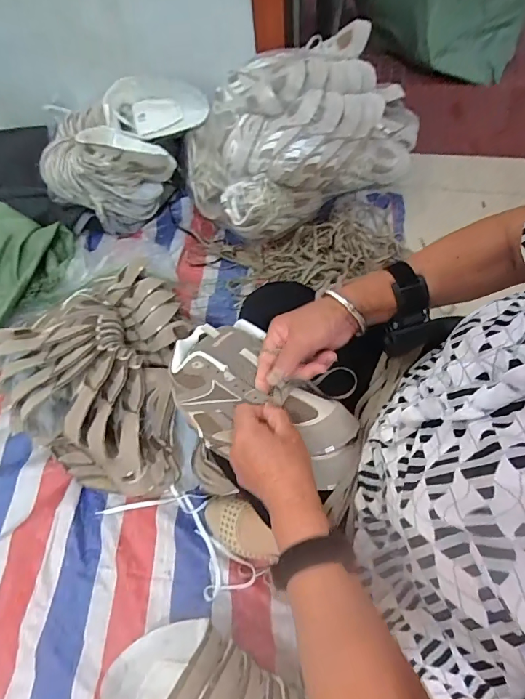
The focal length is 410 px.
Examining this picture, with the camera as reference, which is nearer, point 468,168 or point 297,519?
point 297,519

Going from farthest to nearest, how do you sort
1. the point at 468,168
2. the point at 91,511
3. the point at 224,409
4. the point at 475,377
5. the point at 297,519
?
the point at 468,168 > the point at 91,511 > the point at 224,409 > the point at 297,519 > the point at 475,377

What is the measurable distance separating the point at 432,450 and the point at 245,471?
168mm

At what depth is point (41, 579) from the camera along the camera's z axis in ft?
2.51

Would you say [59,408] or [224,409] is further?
[59,408]

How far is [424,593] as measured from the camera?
0.34m

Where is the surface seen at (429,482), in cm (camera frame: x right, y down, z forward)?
(11.2, 8.9, 27.6)

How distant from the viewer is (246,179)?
98.5 cm

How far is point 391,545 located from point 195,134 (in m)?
1.10

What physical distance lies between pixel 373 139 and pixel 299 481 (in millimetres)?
895

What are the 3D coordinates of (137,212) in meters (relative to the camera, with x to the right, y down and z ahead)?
(-0.319, -0.349, 1.045)

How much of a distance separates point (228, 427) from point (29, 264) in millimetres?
806

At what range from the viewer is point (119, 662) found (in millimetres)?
707

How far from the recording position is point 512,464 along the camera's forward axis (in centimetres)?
20.8

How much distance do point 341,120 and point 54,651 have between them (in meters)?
1.20

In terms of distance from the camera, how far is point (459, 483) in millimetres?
247

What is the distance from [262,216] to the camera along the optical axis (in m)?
1.01

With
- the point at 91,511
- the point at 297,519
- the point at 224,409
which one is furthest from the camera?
the point at 91,511

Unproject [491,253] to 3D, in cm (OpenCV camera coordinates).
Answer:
(23.3, -9.7, 41.7)

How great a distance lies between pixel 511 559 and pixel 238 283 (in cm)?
91.3

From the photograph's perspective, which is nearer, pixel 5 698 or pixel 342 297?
pixel 342 297

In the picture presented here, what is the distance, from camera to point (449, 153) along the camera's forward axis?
1.22 meters

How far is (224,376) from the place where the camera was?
46.3cm
